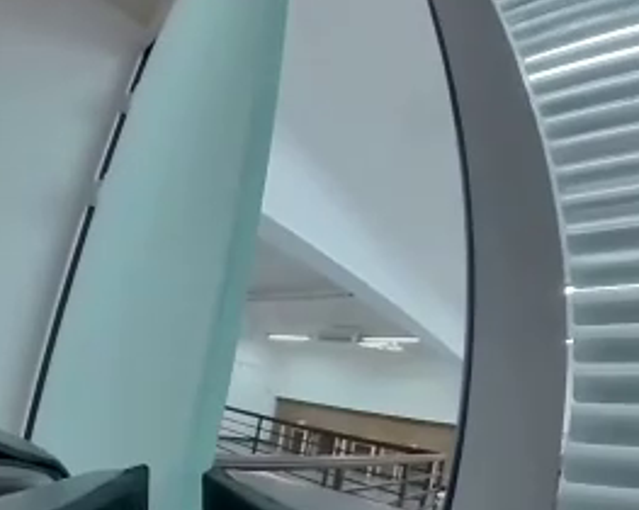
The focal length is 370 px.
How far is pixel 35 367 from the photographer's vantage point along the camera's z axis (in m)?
0.826

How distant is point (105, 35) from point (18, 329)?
1168 mm

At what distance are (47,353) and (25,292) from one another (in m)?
0.205

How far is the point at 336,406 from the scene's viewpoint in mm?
5866

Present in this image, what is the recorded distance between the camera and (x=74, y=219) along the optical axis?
0.997 meters

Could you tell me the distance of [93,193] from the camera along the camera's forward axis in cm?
103.8

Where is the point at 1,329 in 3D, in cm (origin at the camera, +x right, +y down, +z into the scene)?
(-89.3, 20.1, 76.6)

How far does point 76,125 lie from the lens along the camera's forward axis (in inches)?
41.04

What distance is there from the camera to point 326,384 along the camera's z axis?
19.401ft

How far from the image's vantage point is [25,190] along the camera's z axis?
34.56 inches

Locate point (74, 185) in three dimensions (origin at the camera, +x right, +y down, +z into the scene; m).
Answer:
(-0.776, -0.253, 1.012)

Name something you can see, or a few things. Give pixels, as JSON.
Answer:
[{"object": "grey frame post", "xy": [506, 290]}, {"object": "railing", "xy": [336, 440]}]

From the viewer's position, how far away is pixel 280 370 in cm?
581.9
